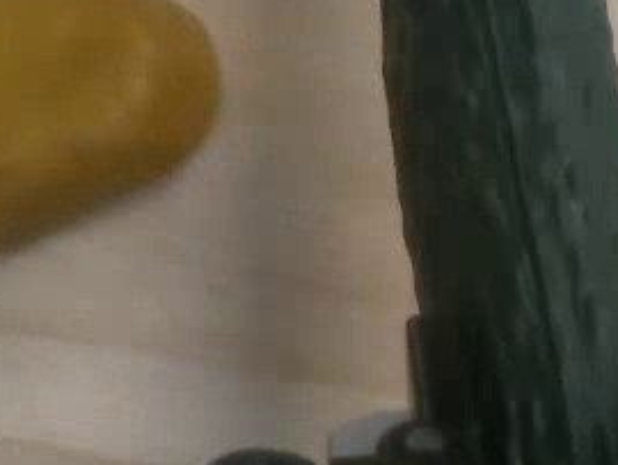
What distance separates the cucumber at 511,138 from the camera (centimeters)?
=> 17.9 cm.
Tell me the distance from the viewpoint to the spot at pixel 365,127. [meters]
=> 0.344 m.
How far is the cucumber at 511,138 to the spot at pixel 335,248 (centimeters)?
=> 15.9 cm.
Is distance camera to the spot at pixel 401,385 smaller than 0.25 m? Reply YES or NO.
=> NO.
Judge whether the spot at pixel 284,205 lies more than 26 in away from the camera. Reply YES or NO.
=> NO.
